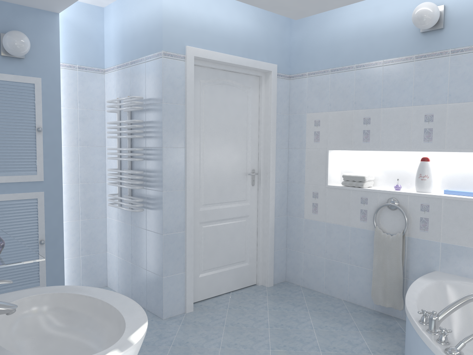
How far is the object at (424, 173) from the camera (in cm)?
316.7
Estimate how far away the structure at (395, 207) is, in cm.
324.6
